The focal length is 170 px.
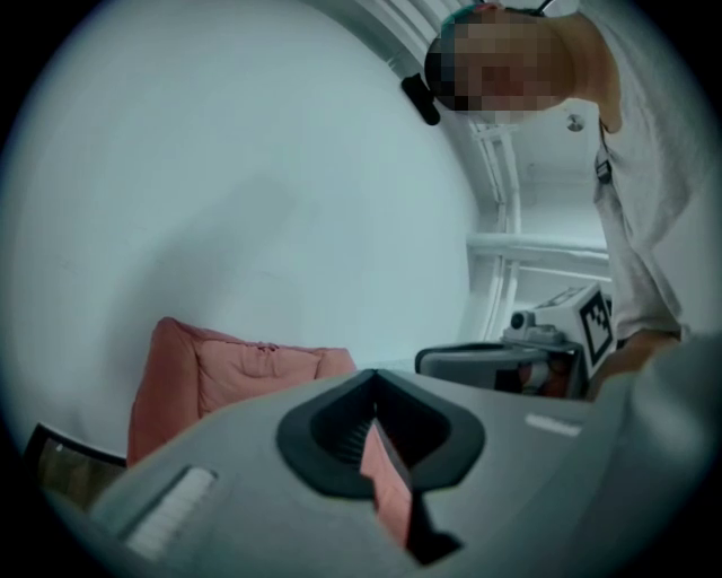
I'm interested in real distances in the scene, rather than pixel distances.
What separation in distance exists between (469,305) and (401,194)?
5.770 feet

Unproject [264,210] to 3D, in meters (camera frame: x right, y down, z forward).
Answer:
(-0.353, -0.268, 0.516)

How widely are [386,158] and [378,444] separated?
130.1 centimetres

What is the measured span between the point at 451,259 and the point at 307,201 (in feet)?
4.533

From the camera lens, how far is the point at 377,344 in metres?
0.995

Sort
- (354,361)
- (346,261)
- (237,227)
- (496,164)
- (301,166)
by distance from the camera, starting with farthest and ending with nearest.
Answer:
(496,164) > (354,361) > (346,261) > (301,166) > (237,227)

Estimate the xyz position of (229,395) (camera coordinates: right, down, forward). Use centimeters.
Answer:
(-37.1, 29.6, 34.6)

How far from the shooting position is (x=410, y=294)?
113.0cm

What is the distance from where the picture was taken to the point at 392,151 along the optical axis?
856mm

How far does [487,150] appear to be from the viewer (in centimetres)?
120.8

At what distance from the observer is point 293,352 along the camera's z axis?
0.543m

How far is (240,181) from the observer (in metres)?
0.444

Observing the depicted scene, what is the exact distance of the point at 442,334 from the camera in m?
1.623

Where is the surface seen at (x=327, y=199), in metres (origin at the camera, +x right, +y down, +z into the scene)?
(-0.161, -0.372, 0.665)

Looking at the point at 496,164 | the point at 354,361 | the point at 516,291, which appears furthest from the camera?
the point at 516,291

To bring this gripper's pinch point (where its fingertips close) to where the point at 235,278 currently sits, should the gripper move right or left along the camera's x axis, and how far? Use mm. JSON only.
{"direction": "left", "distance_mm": 440}

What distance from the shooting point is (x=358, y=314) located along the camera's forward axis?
2.822 ft

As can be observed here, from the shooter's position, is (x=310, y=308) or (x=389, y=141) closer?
(x=310, y=308)

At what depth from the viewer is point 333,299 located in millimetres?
752

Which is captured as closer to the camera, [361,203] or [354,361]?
[361,203]

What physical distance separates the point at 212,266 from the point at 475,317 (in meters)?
2.445

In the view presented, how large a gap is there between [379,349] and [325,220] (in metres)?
0.785

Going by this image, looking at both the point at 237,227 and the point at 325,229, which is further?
the point at 325,229

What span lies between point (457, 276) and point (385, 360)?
118.5cm

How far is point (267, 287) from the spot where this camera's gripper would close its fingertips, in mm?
579

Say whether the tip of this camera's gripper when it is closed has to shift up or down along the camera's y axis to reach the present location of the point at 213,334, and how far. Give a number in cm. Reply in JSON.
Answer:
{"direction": "down", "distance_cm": 8.7}

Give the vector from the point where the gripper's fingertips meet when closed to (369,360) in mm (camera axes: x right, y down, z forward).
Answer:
(13, 384, 861)
